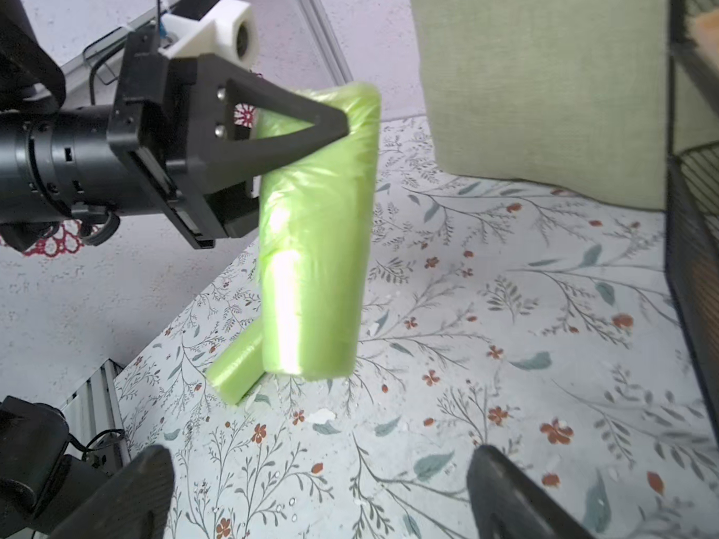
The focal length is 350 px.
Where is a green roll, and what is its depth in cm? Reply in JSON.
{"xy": [318, 193], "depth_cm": 17.6}
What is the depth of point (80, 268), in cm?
61.3
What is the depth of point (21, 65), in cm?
16.0
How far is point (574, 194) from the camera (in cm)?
36.5
